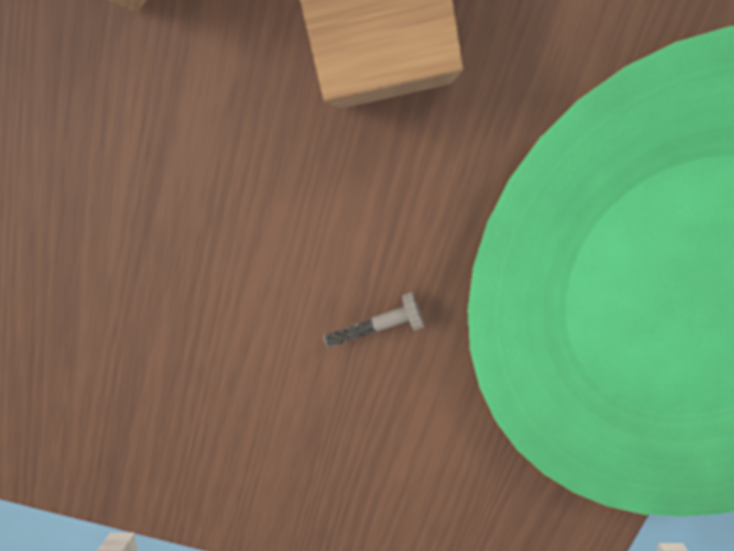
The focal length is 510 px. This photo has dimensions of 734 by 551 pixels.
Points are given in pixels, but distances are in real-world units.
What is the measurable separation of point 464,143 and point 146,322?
0.480 feet

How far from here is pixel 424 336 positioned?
0.207m

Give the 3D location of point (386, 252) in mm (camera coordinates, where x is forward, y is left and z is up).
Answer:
(199, -8, 9)

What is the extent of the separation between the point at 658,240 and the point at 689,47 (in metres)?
0.066

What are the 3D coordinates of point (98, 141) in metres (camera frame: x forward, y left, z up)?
(0.197, 0.099, 0.049)

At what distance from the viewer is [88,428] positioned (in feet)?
0.756

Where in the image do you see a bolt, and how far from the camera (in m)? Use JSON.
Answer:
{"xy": [379, 322], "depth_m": 0.197}

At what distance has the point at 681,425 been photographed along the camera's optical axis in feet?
0.666

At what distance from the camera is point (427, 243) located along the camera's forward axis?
0.647 ft

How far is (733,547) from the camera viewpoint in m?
0.225

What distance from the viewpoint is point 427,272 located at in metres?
0.200

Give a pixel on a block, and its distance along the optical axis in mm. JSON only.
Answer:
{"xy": [379, 6], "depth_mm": 141}

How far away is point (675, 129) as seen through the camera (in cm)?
17.1

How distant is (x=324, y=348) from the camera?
21.2 cm

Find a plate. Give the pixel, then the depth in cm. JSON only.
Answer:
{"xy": [721, 270], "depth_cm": 18.7}
